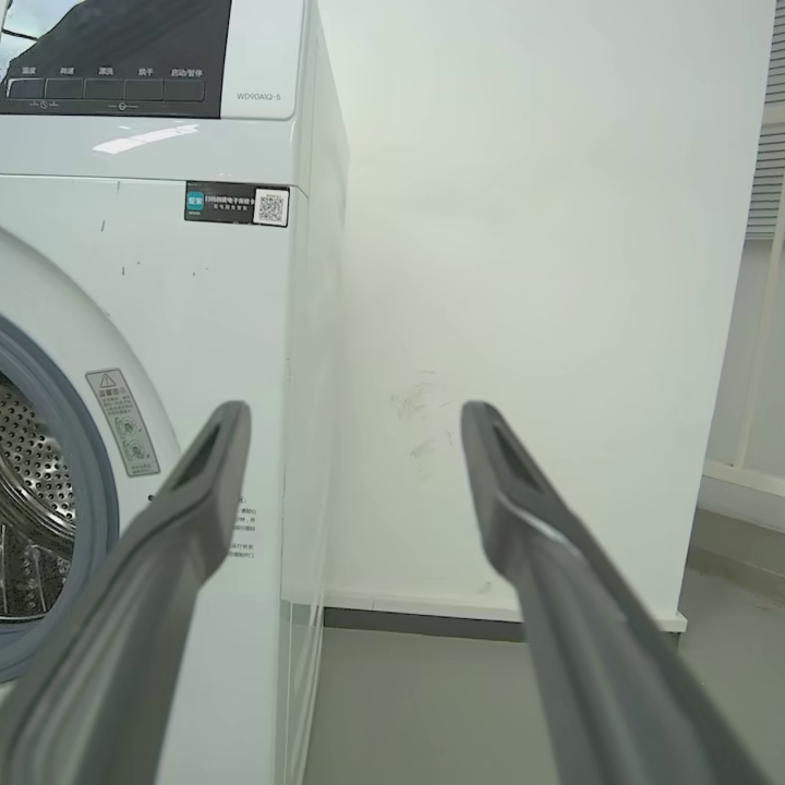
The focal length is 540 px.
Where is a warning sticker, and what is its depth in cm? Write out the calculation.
Location: (106, 379)
Edges: (102, 370), (146, 474)
Apparent size = sqrt((146 - 102)^2 + (474 - 370)^2) = 113 px
Real size: about 8.2 cm
Depth = focal length * real size / apparent size = 540 * 8.2 / 113 = 39.2 cm
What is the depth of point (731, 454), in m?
1.468
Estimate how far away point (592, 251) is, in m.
0.938
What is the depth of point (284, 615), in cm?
41.4
